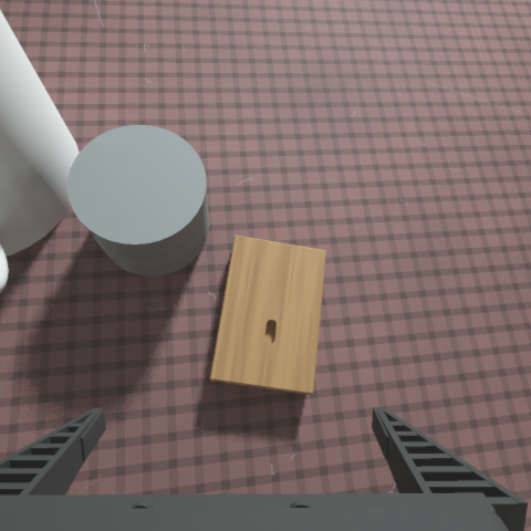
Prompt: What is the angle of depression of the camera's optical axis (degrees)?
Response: 71 deg.

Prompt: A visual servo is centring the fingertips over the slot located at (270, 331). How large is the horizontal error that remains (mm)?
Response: 36 mm.

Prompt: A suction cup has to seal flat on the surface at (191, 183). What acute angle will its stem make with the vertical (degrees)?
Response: 0 deg.

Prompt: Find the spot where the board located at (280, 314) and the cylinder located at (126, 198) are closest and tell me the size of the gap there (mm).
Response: 13 mm.

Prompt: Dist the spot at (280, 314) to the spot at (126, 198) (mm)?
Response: 78 mm.

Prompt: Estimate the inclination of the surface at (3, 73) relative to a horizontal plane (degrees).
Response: 90 deg.

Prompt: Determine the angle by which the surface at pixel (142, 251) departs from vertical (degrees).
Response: 0 deg.

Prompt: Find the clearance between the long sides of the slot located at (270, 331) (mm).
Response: 4 mm.

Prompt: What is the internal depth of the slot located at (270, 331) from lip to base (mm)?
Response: 4 mm.

